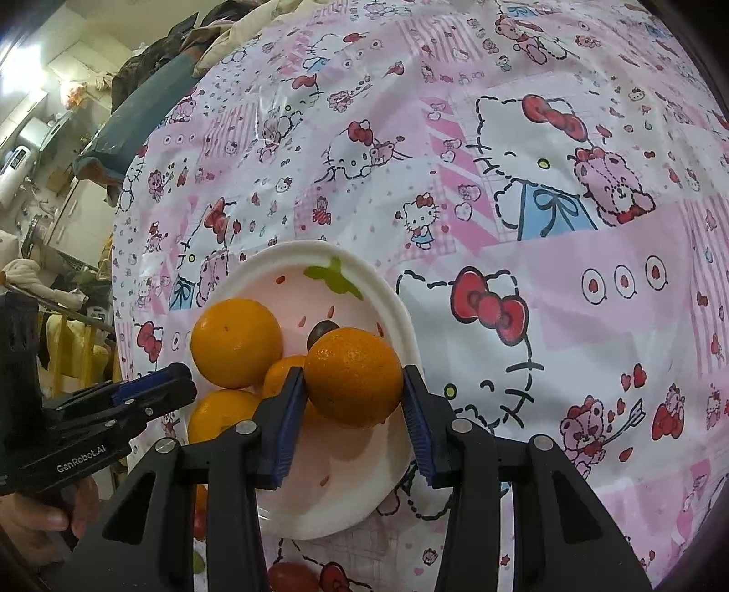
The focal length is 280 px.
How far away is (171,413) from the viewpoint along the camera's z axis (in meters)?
0.211

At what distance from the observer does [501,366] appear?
0.115 metres

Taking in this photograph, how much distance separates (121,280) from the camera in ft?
1.093

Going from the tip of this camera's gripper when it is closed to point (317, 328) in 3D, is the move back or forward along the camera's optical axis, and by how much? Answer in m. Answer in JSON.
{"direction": "forward", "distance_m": 0.046}

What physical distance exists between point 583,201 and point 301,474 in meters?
0.240

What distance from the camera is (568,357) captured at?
0.101 m

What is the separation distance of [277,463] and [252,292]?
16.4cm

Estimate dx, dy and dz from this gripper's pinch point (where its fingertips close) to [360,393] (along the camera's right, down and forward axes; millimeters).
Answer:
(2, -4, -32)

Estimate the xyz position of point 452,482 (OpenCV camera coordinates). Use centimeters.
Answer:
(2.7, 4.8, 6.1)

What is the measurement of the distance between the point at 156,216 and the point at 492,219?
0.421 meters

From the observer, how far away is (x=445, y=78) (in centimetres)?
19.3

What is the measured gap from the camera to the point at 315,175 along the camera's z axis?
0.662 ft

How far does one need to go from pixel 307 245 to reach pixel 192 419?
0.138 metres

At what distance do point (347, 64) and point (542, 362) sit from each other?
351 millimetres

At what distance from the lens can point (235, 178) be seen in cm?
28.4

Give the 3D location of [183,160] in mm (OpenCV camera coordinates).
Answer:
(-258, -217, 331)

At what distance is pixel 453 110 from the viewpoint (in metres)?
0.180

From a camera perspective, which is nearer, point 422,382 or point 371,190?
point 422,382

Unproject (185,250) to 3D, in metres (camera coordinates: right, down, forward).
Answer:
(-0.188, -0.059, 0.272)

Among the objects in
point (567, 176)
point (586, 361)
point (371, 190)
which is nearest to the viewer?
point (586, 361)

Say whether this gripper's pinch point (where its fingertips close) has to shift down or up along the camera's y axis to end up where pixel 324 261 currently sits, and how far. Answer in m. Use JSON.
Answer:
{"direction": "up", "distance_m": 0.063}

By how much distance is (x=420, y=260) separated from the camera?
0.510ft

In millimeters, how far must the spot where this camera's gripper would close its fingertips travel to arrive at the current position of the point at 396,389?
31

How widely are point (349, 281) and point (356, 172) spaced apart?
93 mm

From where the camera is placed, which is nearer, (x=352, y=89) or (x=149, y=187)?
(x=352, y=89)

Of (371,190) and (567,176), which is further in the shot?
(371,190)

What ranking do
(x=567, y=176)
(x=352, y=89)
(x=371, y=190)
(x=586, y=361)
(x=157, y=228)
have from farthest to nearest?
(x=157, y=228) > (x=352, y=89) > (x=371, y=190) > (x=567, y=176) > (x=586, y=361)
